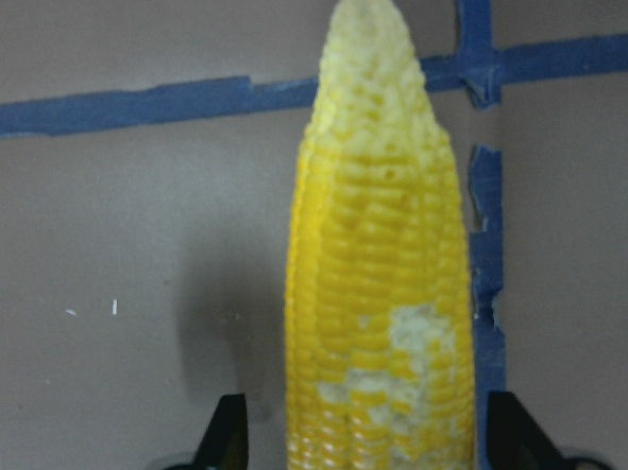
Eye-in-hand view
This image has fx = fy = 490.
camera range to the point at (292, 272): 11.7 centimeters
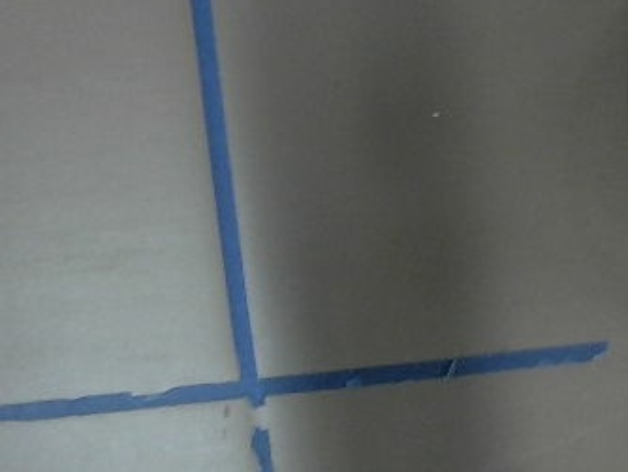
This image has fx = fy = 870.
camera range to the point at (487, 401): 45.6 centimeters
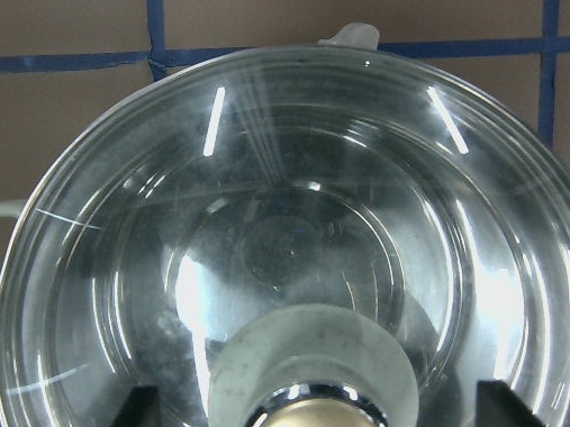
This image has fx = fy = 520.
camera range to the point at (105, 60): 31.3 centimeters
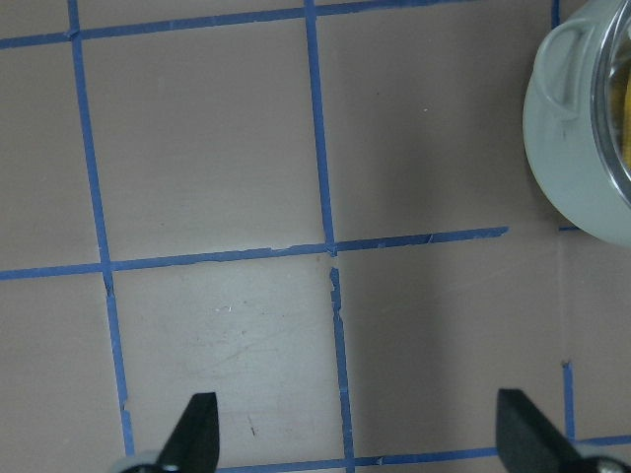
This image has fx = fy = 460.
camera range to the point at (399, 448): 49.8 centimeters
